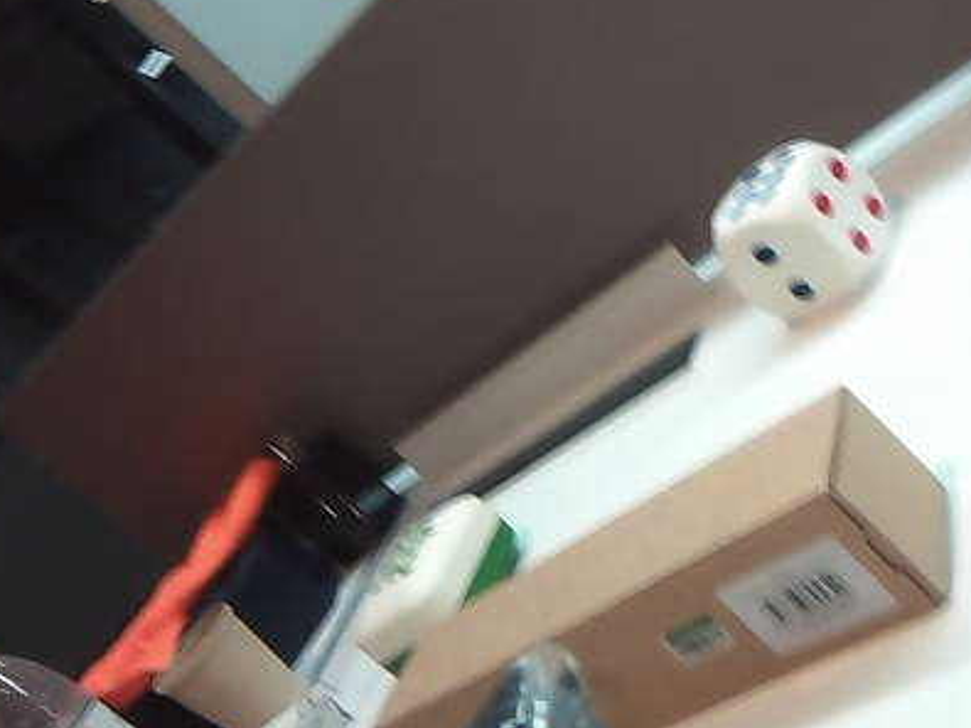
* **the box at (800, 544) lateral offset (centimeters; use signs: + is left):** -6.0
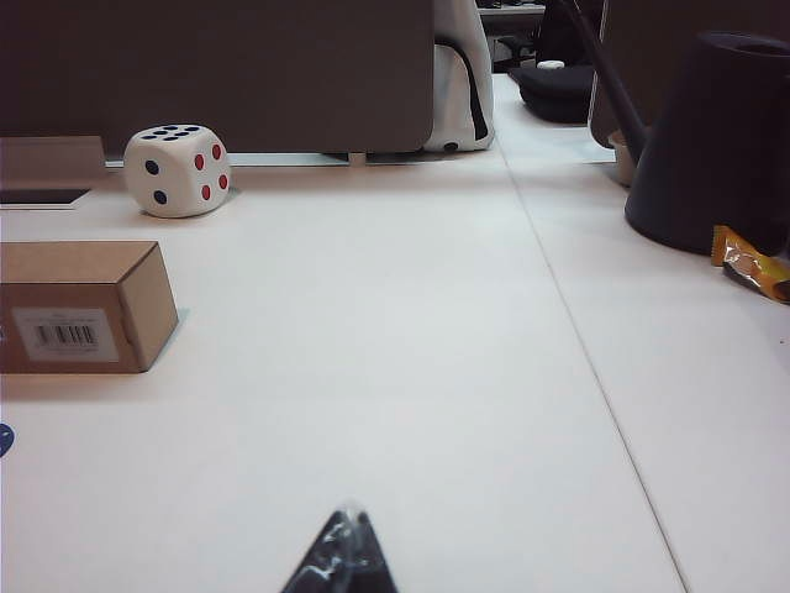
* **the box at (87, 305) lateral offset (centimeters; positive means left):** 18.9
